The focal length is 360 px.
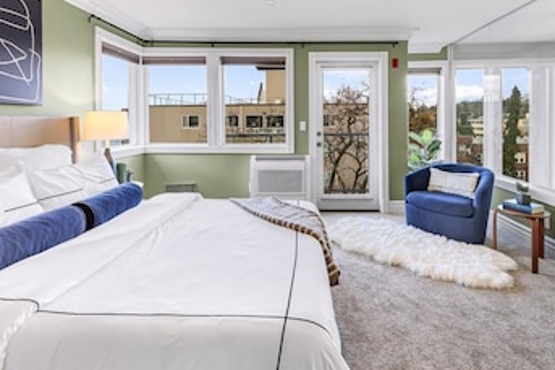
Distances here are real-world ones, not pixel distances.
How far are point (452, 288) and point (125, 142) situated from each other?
3882 mm

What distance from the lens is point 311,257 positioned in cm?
178

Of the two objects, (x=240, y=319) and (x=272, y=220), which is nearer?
(x=240, y=319)

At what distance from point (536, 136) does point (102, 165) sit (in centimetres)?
419

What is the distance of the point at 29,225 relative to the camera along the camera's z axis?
1721 millimetres

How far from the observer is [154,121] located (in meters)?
4.93

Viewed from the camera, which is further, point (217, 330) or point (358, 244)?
point (358, 244)

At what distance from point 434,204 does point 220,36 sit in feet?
10.8

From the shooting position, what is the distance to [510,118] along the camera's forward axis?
158 inches

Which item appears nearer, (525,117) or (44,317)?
(44,317)

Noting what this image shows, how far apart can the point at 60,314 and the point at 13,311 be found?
5.6 inches

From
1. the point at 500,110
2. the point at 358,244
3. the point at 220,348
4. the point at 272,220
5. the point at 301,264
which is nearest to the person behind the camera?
the point at 220,348

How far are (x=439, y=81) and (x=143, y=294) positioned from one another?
220 inches

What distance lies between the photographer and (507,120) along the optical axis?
406 cm

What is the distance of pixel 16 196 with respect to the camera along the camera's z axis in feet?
6.27

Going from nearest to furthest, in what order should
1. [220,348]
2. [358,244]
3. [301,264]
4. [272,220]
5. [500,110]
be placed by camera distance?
[220,348], [301,264], [272,220], [358,244], [500,110]

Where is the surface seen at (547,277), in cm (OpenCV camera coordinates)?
(212, 69, 285)

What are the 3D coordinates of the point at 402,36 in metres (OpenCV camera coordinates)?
(1.63, -1.95, 4.30)

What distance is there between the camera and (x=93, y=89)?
3.66 metres

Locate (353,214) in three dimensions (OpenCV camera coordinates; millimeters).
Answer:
(1030, 330, 4852)

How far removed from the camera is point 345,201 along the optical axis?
501cm

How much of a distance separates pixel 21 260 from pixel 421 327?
2078mm

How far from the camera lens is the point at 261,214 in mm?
2390
